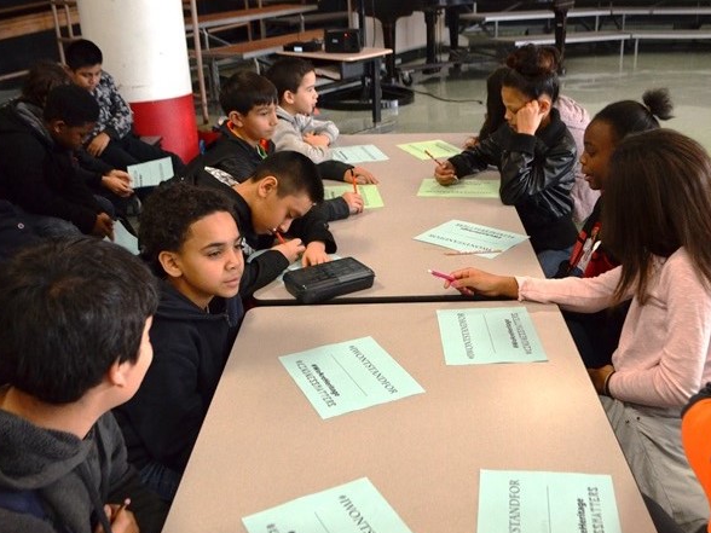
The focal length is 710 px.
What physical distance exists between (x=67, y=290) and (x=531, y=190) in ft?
5.12

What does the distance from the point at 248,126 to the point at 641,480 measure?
1.63 metres

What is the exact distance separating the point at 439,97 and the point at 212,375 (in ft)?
17.2

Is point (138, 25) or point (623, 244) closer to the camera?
point (623, 244)

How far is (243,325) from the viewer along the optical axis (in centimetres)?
148

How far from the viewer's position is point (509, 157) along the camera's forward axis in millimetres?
2125

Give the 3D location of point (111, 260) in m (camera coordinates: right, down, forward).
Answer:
(-0.31, -0.01, 0.91)

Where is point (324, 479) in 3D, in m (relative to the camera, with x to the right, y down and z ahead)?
(-0.04, 0.31, 1.02)

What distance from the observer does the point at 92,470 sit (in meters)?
1.02

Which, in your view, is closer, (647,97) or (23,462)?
(23,462)

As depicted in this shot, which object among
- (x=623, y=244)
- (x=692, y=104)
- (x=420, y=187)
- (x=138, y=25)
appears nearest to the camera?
(x=623, y=244)

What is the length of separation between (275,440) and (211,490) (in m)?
0.14

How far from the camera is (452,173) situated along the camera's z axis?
233 cm

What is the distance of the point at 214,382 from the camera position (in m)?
1.41

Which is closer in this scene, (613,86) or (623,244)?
(623,244)

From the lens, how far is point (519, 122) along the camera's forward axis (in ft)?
7.12

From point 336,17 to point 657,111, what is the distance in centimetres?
556

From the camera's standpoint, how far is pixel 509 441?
42.5 inches

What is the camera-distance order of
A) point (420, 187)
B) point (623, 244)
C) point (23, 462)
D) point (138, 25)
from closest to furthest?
point (23, 462) < point (623, 244) < point (420, 187) < point (138, 25)

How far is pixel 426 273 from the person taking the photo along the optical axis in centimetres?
169

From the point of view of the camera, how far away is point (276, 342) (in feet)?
4.61

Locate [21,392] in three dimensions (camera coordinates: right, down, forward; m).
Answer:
(-0.42, 0.16, 0.88)

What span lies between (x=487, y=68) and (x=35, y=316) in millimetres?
7030
